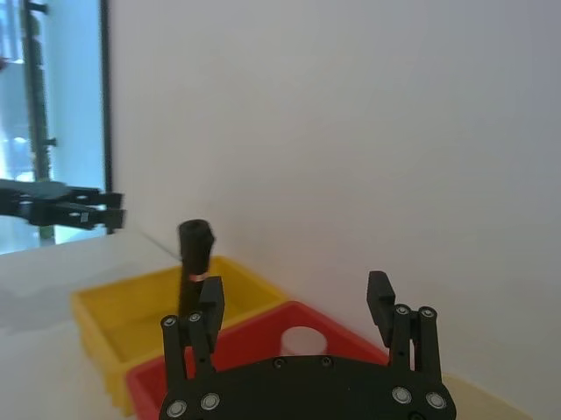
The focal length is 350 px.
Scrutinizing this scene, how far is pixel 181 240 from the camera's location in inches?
18.33

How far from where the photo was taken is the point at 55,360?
428mm

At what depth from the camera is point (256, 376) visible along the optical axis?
0.358 feet

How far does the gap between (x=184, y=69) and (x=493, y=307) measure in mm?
611

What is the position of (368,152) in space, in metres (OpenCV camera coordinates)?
(0.102, -0.068, 0.406)

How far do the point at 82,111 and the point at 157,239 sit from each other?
0.657m

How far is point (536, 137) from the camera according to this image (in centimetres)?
29.2

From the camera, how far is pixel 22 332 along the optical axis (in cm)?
46.9

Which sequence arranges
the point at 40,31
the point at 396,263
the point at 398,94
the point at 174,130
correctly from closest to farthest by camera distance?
the point at 398,94, the point at 396,263, the point at 174,130, the point at 40,31

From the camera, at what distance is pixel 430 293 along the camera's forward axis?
380 millimetres

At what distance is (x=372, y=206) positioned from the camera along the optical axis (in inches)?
16.30

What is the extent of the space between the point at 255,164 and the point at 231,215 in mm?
111

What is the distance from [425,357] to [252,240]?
0.452 m

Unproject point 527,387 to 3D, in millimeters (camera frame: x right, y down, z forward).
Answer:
(234, 170, 326)

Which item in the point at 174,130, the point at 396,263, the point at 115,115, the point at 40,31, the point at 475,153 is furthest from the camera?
the point at 40,31

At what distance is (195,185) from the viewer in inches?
26.10

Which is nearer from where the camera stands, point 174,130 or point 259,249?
point 259,249

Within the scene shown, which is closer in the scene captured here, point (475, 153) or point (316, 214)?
point (475, 153)

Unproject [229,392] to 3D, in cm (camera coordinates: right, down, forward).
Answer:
(-1.6, 5.6, 10.4)

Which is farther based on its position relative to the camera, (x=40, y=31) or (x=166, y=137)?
(x=40, y=31)

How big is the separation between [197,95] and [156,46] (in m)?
0.179

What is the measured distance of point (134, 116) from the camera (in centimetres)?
79.9

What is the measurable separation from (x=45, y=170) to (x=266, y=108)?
143.7 centimetres
